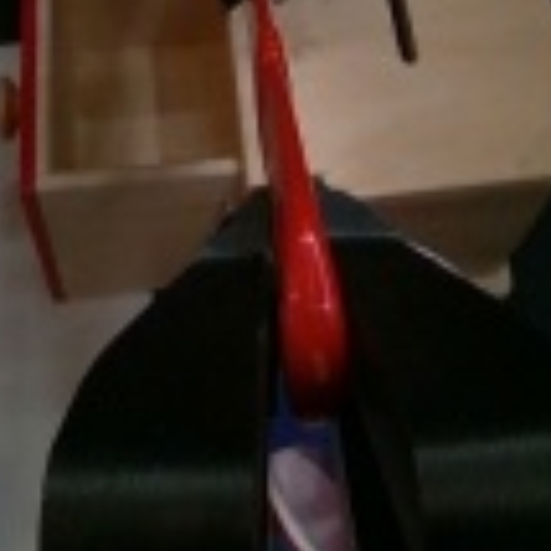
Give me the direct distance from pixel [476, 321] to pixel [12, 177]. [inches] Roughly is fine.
14 inches
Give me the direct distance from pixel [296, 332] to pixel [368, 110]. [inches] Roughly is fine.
8 inches
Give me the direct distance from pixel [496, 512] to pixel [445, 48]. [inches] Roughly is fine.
10 inches
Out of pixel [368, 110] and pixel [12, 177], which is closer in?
pixel [368, 110]
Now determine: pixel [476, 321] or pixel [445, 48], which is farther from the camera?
pixel [445, 48]
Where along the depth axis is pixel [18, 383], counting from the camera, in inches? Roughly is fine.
15 inches
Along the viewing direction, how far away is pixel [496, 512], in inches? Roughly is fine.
3 inches
